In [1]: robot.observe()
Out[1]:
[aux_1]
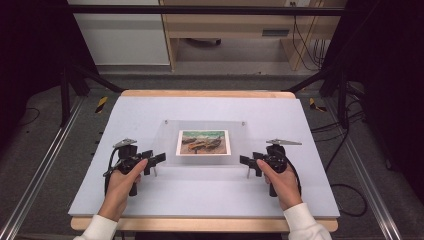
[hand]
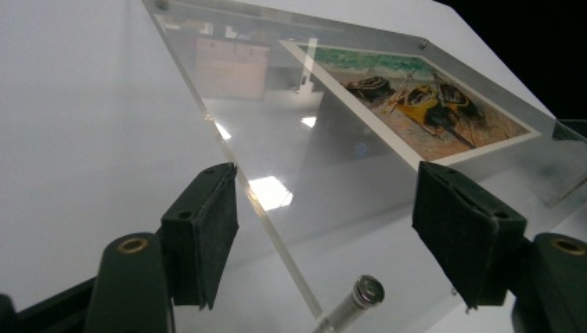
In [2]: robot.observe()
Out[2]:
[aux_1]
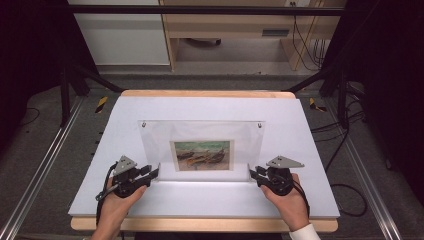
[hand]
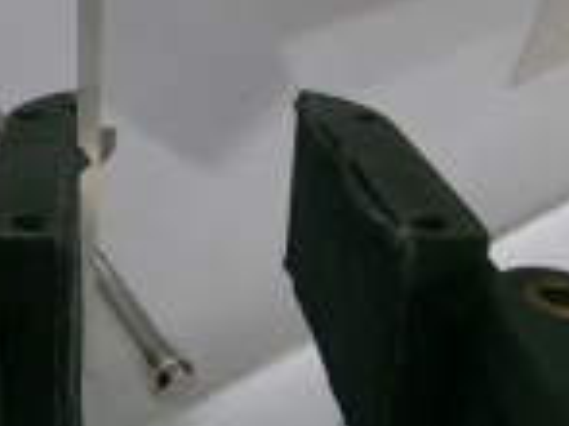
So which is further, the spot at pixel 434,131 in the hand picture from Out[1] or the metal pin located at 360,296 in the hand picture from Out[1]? the spot at pixel 434,131 in the hand picture from Out[1]
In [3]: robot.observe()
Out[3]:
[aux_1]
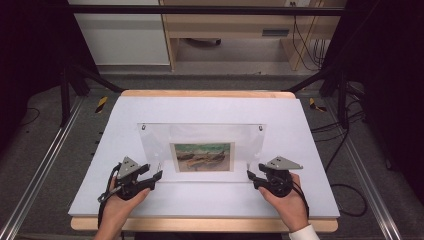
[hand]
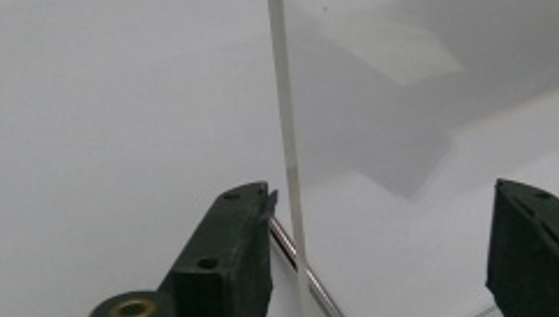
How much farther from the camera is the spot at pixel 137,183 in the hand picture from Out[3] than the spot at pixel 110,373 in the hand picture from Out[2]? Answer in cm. 5.6 centimetres
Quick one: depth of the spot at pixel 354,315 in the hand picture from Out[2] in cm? 9.1 centimetres
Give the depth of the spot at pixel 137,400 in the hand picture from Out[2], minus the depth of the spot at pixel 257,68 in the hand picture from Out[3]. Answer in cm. -9.9 centimetres
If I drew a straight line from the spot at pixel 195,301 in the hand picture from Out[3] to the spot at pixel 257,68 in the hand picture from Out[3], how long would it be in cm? 16.9 centimetres
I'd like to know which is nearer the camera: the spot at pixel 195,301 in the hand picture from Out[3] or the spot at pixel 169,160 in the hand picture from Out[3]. the spot at pixel 195,301 in the hand picture from Out[3]
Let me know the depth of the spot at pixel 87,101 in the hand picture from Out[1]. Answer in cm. 14.5 centimetres
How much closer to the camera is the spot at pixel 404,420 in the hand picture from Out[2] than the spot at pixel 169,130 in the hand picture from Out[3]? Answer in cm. 12.0 centimetres
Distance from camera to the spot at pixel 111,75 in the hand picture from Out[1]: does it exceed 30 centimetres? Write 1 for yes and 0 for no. 0
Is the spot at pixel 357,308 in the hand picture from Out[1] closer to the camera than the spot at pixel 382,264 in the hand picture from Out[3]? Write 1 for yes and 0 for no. 1
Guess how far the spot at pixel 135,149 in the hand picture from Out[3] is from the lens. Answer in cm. 19.9 centimetres
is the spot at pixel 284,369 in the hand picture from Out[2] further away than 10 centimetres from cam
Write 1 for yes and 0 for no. 1
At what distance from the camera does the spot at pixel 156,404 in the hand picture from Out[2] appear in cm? 13.7 centimetres
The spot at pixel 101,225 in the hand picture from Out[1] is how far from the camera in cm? 12.0 centimetres
